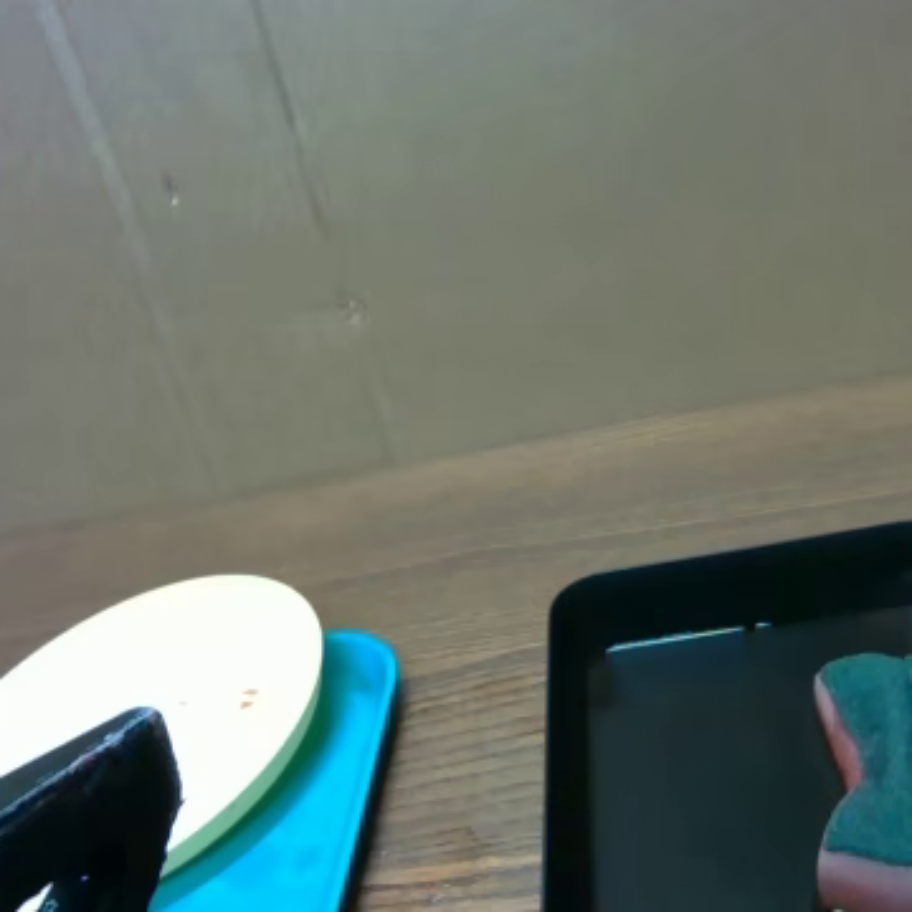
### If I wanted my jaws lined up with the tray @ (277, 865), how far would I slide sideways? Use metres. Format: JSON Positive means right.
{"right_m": -0.112}

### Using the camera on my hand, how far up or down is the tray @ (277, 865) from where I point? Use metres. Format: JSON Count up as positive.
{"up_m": -0.205}

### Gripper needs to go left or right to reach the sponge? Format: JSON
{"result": "right"}

